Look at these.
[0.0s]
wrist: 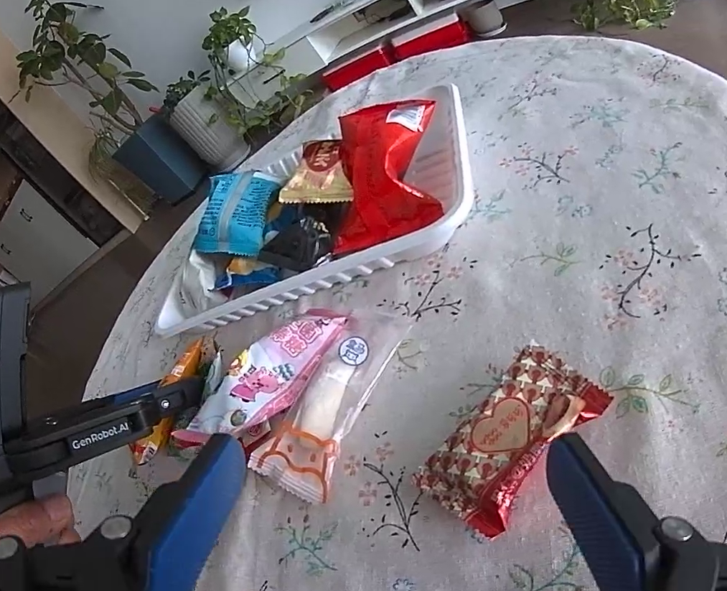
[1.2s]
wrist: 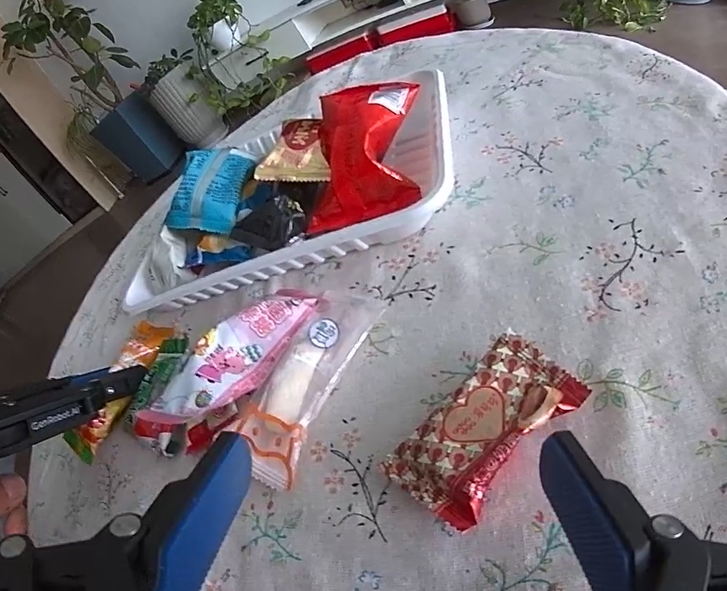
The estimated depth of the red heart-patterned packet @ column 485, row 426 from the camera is 147 millimetres.
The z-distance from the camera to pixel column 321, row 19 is 1908 millimetres.
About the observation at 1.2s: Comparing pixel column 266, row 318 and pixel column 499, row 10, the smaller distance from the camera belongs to pixel column 266, row 318.
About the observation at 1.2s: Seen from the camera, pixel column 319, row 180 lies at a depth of 275 millimetres.
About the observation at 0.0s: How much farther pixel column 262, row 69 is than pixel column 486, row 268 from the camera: 1700 millimetres.
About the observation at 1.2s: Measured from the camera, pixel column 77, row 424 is 222 millimetres away.
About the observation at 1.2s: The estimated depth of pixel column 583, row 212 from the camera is 201 millimetres.
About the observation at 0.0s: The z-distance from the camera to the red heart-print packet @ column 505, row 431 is 150 millimetres.
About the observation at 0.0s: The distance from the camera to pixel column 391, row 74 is 499 millimetres.
